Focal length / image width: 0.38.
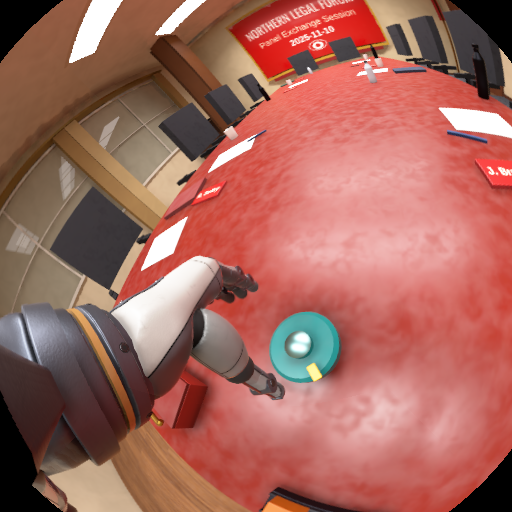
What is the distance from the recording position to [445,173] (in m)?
0.23

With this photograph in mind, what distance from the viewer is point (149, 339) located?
0.06 metres

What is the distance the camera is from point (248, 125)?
132.5cm

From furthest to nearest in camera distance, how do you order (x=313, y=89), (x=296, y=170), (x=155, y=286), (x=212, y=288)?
(x=313, y=89)
(x=296, y=170)
(x=212, y=288)
(x=155, y=286)

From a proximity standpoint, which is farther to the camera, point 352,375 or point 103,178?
point 103,178

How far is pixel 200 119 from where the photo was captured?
1658 mm

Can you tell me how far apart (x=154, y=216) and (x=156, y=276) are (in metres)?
3.17

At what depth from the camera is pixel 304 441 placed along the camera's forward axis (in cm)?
16.4

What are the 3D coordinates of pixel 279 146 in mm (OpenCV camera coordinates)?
(96, -447, 698)

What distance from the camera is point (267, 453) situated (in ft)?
0.56

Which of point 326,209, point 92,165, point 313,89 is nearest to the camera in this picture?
point 326,209

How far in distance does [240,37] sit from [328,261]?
225.20 inches

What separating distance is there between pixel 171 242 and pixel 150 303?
2.369 ft

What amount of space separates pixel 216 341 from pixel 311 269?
0.839 ft

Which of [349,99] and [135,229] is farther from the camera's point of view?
[135,229]

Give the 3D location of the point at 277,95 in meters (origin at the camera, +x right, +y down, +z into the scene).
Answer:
(0.270, -2.015, 1.830)

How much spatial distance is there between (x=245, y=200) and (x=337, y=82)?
1.49 m

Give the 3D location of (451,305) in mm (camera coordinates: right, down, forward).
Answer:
(255, 65, 153)

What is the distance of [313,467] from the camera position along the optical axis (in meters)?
0.13

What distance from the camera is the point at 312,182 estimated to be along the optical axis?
0.45 m

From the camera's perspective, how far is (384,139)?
38.6cm

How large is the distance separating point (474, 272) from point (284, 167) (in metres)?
0.57
